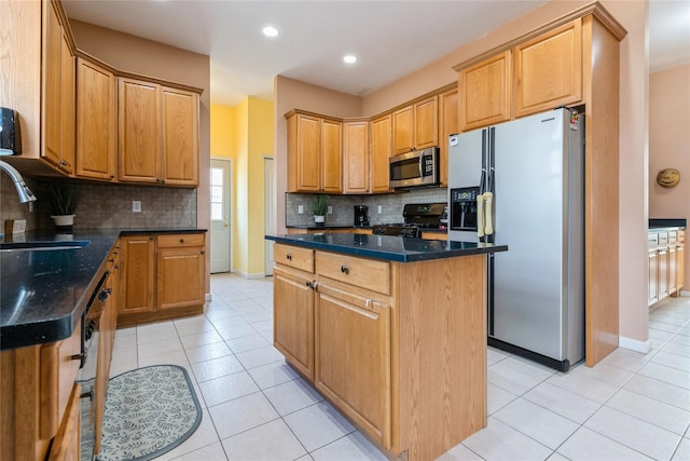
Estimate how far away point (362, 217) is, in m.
5.14
